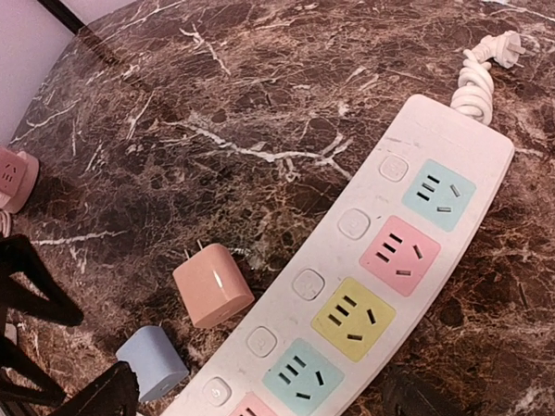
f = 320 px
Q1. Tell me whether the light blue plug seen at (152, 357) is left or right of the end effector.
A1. My answer: left.

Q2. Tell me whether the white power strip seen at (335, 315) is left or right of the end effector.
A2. My answer: right.

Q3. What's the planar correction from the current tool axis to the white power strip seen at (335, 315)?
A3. Go 39 mm right and 25 mm down.

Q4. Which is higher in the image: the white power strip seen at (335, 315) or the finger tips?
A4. In the image, the white power strip seen at (335, 315) appears higher than the finger tips.

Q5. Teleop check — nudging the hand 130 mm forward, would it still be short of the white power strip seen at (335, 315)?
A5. No.

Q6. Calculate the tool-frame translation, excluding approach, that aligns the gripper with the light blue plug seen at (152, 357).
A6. It's 74 mm left and 80 mm down in the gripper's frame.

